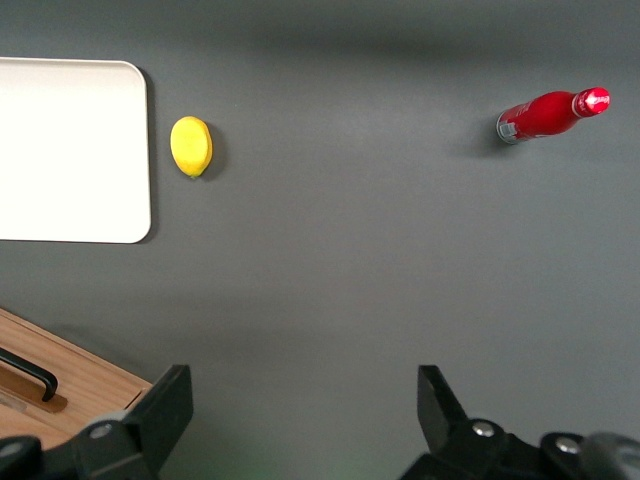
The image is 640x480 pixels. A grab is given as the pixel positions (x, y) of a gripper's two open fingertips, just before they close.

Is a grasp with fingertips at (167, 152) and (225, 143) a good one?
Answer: Yes

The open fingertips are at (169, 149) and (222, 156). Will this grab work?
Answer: Yes

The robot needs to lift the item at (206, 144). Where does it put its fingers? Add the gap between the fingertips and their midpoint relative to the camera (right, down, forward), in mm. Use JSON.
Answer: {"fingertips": [[169, 146], [223, 150]], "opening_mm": 82, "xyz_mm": [-192, -137, 576]}

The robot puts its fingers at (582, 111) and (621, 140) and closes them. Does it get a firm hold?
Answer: No

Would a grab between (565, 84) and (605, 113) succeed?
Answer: Yes

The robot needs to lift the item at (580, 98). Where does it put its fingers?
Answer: [[566, 133], [588, 75]]

